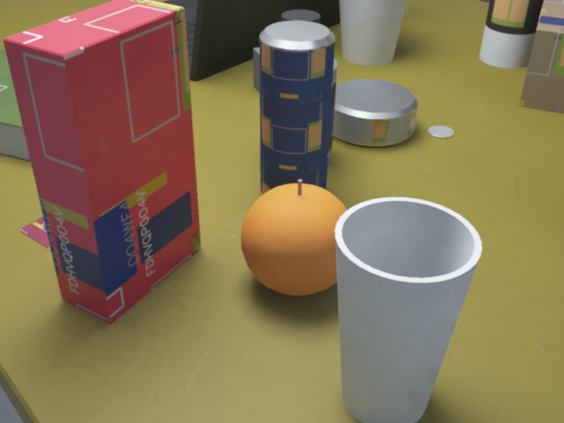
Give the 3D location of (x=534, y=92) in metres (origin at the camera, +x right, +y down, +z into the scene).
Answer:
(0.255, -0.120, 0.667)

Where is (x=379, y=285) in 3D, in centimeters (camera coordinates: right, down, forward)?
(4.2, 3.2, 28.2)

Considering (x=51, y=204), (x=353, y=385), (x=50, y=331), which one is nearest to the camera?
(x=353, y=385)

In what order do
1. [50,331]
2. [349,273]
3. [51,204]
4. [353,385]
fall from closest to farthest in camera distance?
[349,273] < [353,385] < [51,204] < [50,331]

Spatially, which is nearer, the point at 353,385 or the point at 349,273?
the point at 349,273

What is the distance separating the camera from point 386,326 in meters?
0.296

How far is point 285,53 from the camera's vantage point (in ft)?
1.456

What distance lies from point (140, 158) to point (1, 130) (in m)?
0.248

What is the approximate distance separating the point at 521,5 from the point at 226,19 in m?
0.325

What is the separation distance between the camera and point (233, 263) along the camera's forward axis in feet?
1.502

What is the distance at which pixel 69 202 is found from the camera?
1.198 feet

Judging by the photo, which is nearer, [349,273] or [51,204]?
[349,273]

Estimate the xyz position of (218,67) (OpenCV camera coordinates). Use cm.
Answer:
(-7.1, -16.2, 73.9)

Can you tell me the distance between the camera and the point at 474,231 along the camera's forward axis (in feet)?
1.007

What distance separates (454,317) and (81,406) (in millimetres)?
201

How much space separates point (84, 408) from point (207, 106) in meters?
0.385

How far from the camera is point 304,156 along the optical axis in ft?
1.597

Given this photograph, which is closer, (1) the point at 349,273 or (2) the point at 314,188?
(1) the point at 349,273

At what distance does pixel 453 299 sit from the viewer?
11.40 inches

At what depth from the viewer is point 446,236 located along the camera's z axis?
0.324m

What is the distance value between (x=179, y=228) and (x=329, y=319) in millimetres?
116

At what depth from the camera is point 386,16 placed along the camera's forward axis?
734 mm
